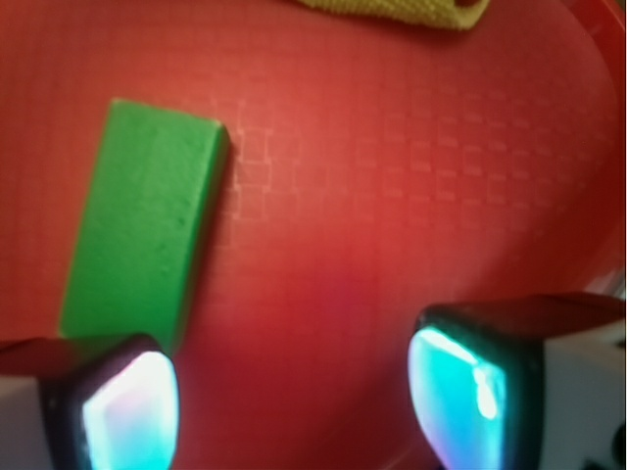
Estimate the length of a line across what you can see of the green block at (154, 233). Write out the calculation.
True size ≈ 2.9 cm
Edges: (82, 215), (202, 245)
Size in the image = √((202 - 82)² + (245 - 215)²) = 124 px
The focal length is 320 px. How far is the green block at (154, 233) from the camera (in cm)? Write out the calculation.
Depth = focal length × true size / size in the image = 320 × 2.9 / 124 = 7.5 cm
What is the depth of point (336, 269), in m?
0.093
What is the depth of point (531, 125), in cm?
9.6
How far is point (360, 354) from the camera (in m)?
0.093
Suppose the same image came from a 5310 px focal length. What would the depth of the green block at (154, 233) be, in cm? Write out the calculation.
Depth = focal length × true size / size in the image = 5310 × 2.9 / 124 = 124.2 cm
